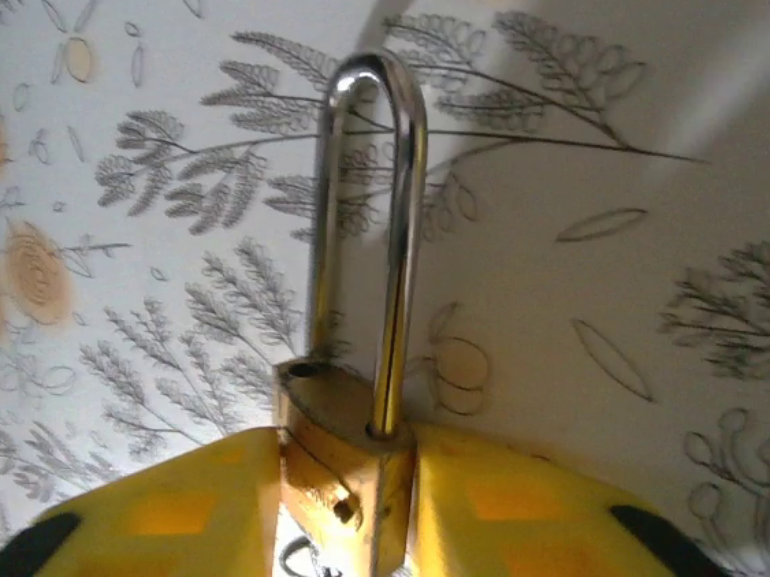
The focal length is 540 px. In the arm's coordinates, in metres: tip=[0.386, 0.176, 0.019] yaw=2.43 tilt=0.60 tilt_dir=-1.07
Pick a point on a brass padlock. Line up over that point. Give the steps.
Brass padlock: at (335, 428)
Where the gripper would land: (343, 451)
Error right in the image ≈ 0.004 m
Error up in the image ≈ 0.010 m
Image right, in the arm's axes = (cos(yaw), sin(yaw)) = (cos(2.43), sin(2.43)) = (-0.757, 0.653)
Image up, in the arm's axes = (-sin(yaw), cos(yaw)) = (-0.653, -0.757)
Move = error right * image right + error up * image up = 0.004 * (-0.757, 0.653) + 0.010 * (-0.653, -0.757) = (-0.010, -0.005) m
Goal = tip + move = (0.386, 0.176) + (-0.010, -0.005) = (0.376, 0.171) m
Distance to move = sqrt((-0.010)^2 + (-0.005)^2) = 0.011 m
Lined up already (within 0.02 m)? 0.011 < 0.02, so yes
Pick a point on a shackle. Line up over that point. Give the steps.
Shackle: at (405, 194)
Where the gripper would land: (343, 451)
Error right in the image ≈ 0.013 m
Error up in the image ≈ 0.047 m
Image right, in the arm's axes = (cos(yaw), sin(yaw)) = (cos(2.43), sin(2.43)) = (-0.757, 0.653)
Image up, in the arm's axes = (-sin(yaw), cos(yaw)) = (-0.653, -0.757)
Move = error right * image right + error up * image up = 0.013 * (-0.757, 0.653) + 0.047 * (-0.653, -0.757) = (-0.041, -0.027) m
Goal = tip + move = (0.386, 0.176) + (-0.041, -0.027) = (0.345, 0.149) m
Distance to move = sqrt((-0.041)^2 + (-0.027)^2) = 0.049 m
Lined up already (within 0.02 m)? 0.049 >= 0.02, so no
